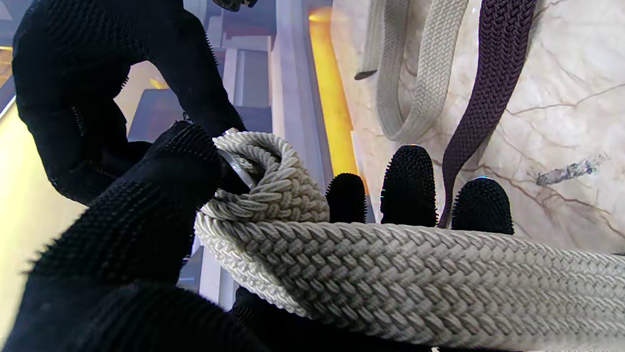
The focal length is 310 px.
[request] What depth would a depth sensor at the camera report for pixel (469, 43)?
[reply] approx. 27.8 cm
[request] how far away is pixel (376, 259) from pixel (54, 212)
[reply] approx. 52.5 cm
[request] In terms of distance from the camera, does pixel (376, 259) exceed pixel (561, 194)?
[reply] nope
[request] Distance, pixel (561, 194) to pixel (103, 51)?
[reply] approx. 26.1 cm
